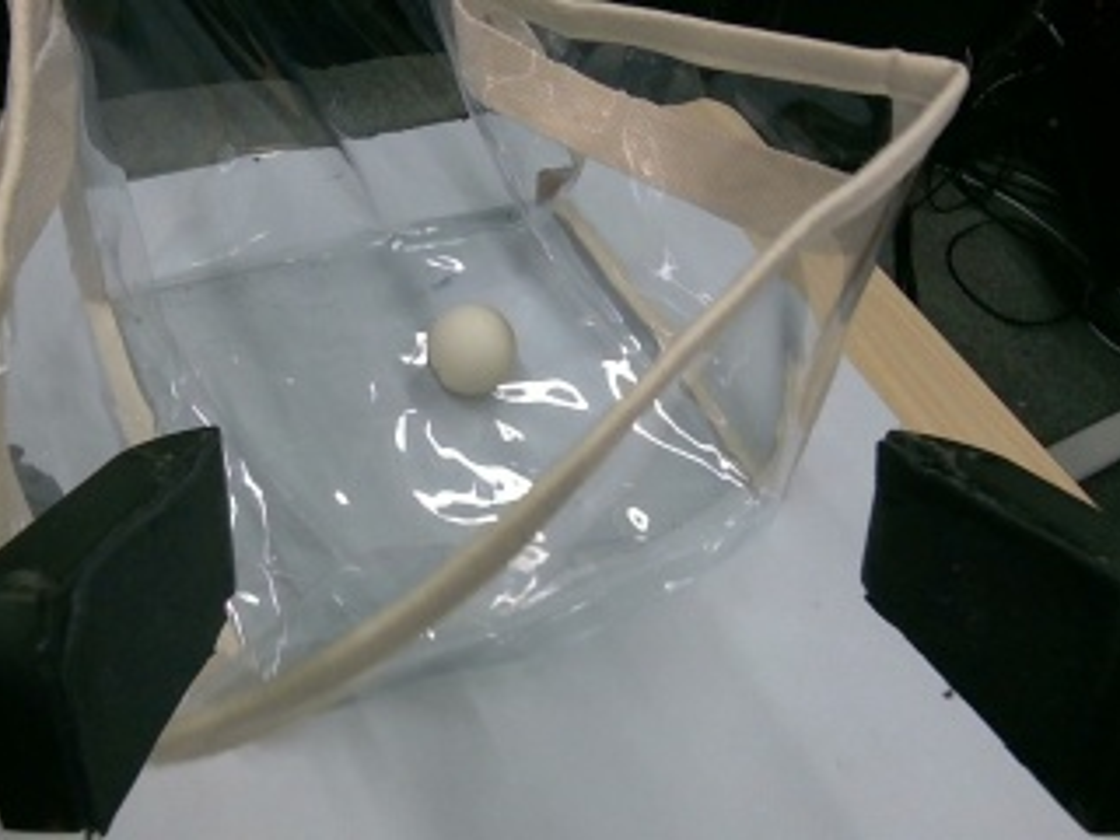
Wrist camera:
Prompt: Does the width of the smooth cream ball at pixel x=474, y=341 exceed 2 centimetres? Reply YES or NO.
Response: YES

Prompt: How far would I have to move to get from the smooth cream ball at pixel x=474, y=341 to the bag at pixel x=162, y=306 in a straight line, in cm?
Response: 14.1 centimetres

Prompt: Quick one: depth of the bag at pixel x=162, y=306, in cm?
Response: 34.1 centimetres

